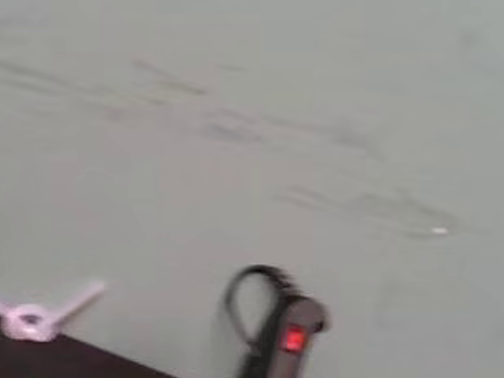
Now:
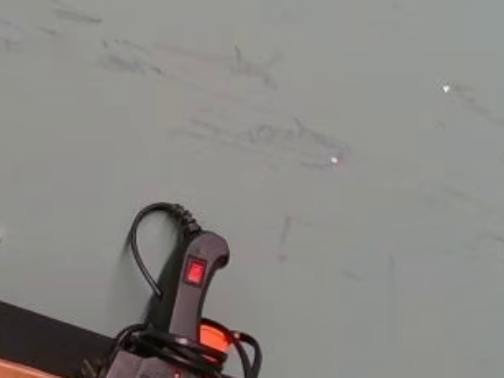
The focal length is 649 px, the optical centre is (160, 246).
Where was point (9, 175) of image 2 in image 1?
[112, 233]
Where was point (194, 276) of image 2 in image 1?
[290, 343]
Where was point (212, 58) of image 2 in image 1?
[316, 129]
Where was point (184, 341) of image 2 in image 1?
out of view
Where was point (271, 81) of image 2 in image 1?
[376, 152]
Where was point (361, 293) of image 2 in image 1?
[465, 362]
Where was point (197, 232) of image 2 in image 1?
[294, 298]
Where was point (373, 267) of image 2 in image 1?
[478, 336]
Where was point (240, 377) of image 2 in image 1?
out of view
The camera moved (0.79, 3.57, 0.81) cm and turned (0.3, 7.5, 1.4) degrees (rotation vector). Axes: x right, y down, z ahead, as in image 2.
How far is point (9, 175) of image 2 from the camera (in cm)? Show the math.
Same point in image 1: (112, 233)
Lens distortion: small
With the camera's turn undone = (112, 233) rotated by (-0.3, -7.5, -1.4) degrees = (25, 238)
Parallax in y = 238 - 175 = 63 px
Pixels from centre = 238 - 246 = -8 px
Depth = (focal length * move down - pixels from centre * move ahead) / parallax = (649 * 3.57 - (-8) * 0.81) / 63 = (2316.93 - (-6.48)) / 63 = 2323.41 / 63 = 36.9 cm
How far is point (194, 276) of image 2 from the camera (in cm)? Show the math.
Same point in image 1: (290, 343)
Lens distortion: small
With the camera's turn undone = (290, 343) rotated by (-0.3, -7.5, -1.4) degrees = (206, 343)
Parallax in y = 343 - 276 = 67 px
Pixels from centre = 343 - 246 = 97 px
Depth = (focal length * move down - pixels from centre * move ahead) / parallax = (649 * 3.57 - 97 * 0.81) / 67 = (2316.93 - 78.57) / 67 = 2238.36 / 67 = 33.4 cm
